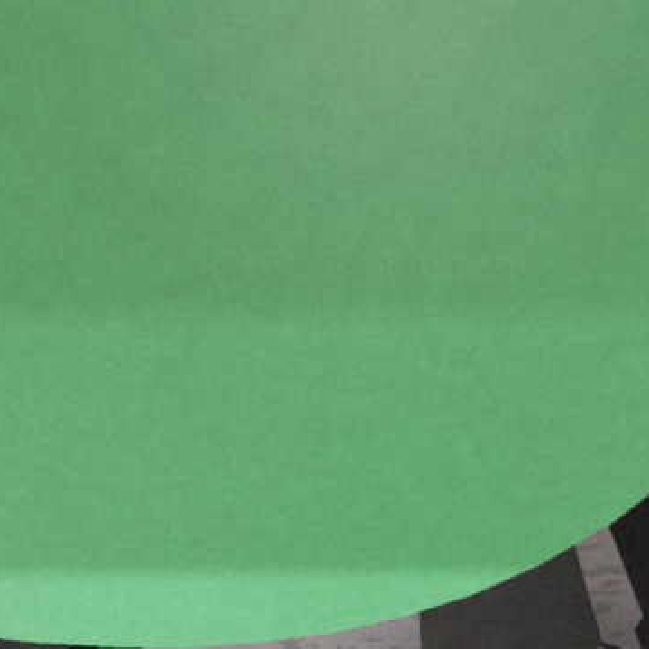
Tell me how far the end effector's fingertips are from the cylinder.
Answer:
9.6 centimetres
